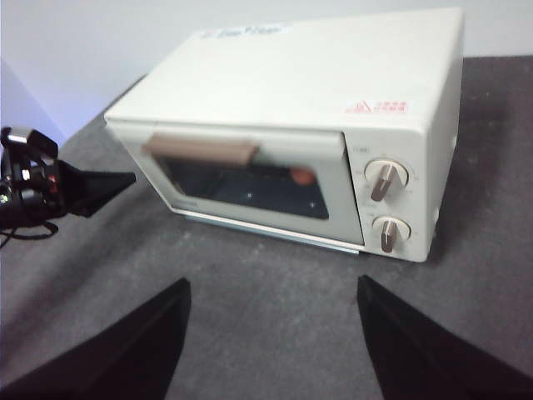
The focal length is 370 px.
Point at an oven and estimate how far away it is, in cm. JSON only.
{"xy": [292, 126], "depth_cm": 32.5}
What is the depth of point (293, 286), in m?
0.451
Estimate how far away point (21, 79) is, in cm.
120.1
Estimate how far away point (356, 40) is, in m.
0.394
